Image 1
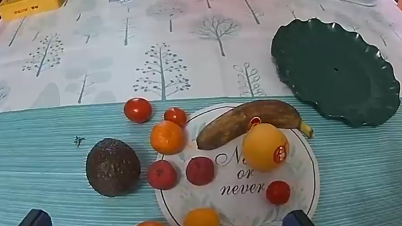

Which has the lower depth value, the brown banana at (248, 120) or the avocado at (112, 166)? The avocado sits closer.
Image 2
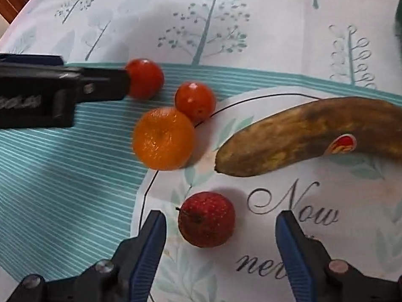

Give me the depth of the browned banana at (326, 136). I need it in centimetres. About 13.5 centimetres from the camera.
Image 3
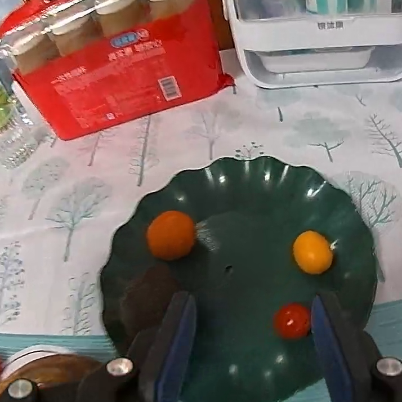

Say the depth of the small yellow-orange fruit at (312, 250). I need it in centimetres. Maybe 27.1 centimetres.
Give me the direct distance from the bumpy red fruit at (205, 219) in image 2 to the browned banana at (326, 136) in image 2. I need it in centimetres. approx 8.0 centimetres
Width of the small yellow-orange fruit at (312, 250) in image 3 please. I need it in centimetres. Around 3.2 centimetres, I'd say.
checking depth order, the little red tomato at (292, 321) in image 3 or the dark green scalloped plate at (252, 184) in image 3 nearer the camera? The little red tomato is in front.
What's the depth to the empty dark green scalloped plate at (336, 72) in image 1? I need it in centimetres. Roughly 38.0 centimetres from the viewpoint.
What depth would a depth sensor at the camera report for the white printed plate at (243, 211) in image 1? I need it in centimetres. It's roughly 29.0 centimetres from the lens.
